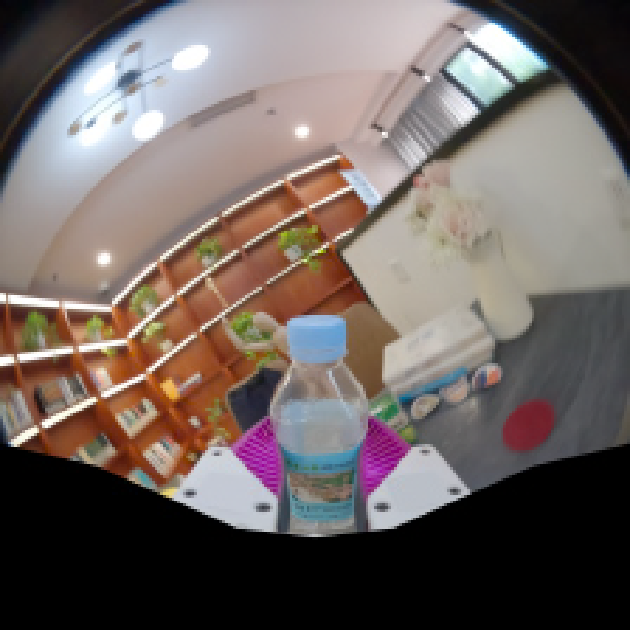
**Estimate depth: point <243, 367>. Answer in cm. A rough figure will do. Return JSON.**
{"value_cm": 231}

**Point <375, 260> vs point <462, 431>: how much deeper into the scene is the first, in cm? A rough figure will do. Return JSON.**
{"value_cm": 76}

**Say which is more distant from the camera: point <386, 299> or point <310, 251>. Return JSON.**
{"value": "point <310, 251>"}

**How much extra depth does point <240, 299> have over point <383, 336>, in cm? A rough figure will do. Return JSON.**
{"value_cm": 121}

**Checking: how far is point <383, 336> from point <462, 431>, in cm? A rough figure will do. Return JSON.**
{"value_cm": 81}

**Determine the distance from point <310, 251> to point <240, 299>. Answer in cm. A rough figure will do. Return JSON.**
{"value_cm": 82}

